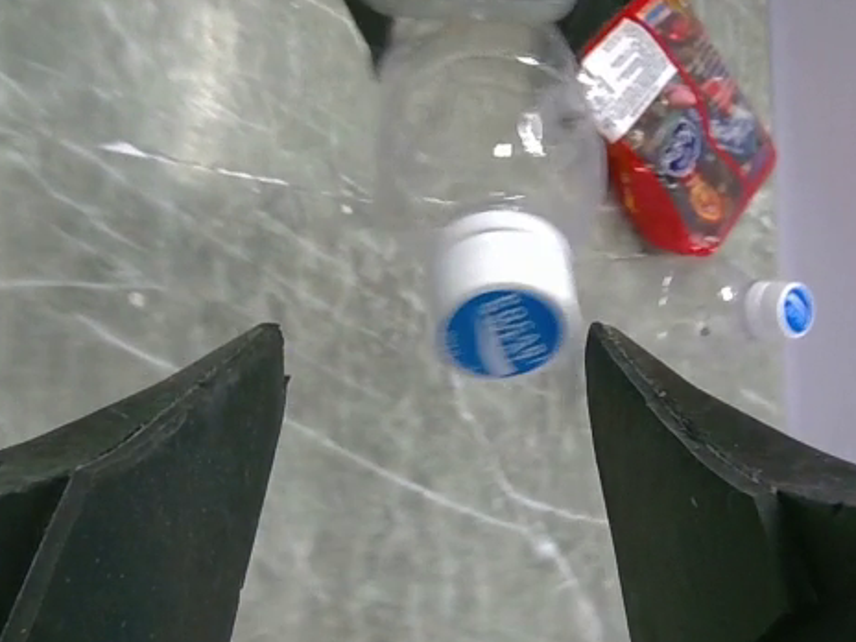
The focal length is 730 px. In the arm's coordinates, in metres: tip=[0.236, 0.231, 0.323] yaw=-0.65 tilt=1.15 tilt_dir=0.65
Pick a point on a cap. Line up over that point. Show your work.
Cap: at (504, 285)
Going straight down, the gripper lands at: (432, 342)
Offset right in the picture ≈ 0.002 m
Offset up in the picture ≈ 0.009 m
Picture right, in the arm's axes = (cos(yaw), sin(yaw)) = (cos(-0.65), sin(-0.65)) = (0.796, -0.605)
Picture up, in the arm's axes = (-sin(yaw), cos(yaw)) = (0.605, 0.796)
Move = offset right × picture right + offset up × picture up = 0.002 × (0.796, -0.605) + 0.009 × (0.605, 0.796) = (0.007, 0.006) m
Goal = tip + move = (0.236, 0.231) + (0.007, 0.006) = (0.243, 0.237) m
Length of the move = √(0.007² + 0.006²) = 0.009 m
Lined up before the move (within 0.02 m)? 0.009 < 0.02, so yes
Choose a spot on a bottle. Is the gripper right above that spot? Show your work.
Bottle: at (491, 146)
Going straight down, the gripper lands at: (432, 342)
Offset right in the picture ≈ 0.012 m
Offset up in the picture ≈ 0.043 m
Picture right, in the arm's axes = (cos(yaw), sin(yaw)) = (cos(-0.65), sin(-0.65)) = (0.796, -0.605)
Picture up, in the arm's axes = (-sin(yaw), cos(yaw)) = (0.605, 0.796)
Move = offset right × picture right + offset up × picture up = 0.012 × (0.796, -0.605) + 0.043 × (0.605, 0.796) = (0.036, 0.027) m
Goal = tip + move = (0.236, 0.231) + (0.036, 0.027) = (0.272, 0.258) m
Length of the move = √(0.036² + 0.027²) = 0.045 m
Lined up (within 0.02 m)? 0.045 ≥ 0.02, so no
